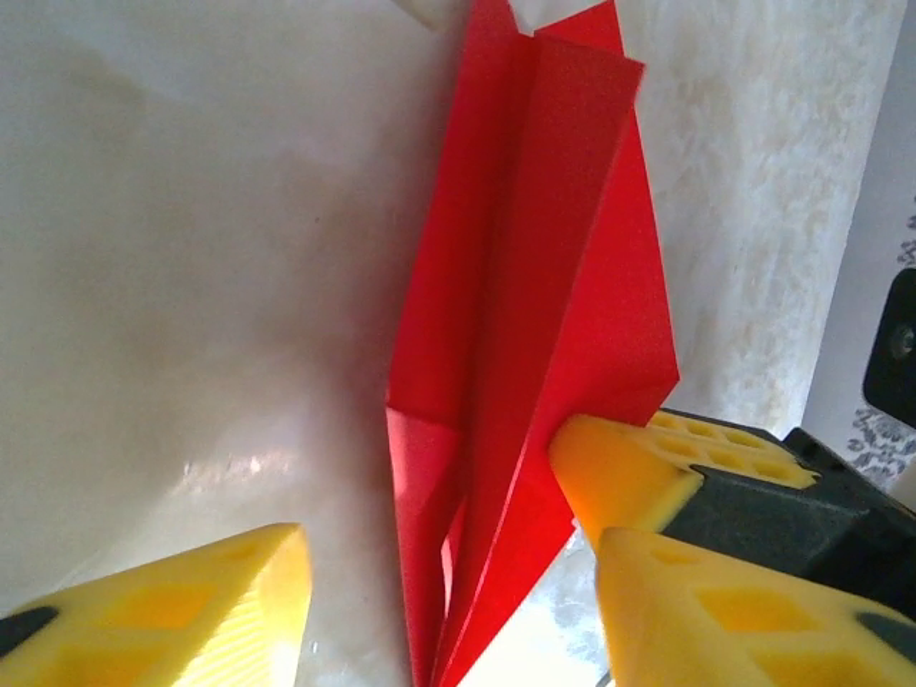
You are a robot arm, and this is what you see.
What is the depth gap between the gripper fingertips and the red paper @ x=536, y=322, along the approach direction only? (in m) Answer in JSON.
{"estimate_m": 0.043}
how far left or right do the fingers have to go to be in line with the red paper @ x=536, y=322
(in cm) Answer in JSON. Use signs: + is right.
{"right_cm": 1.8}
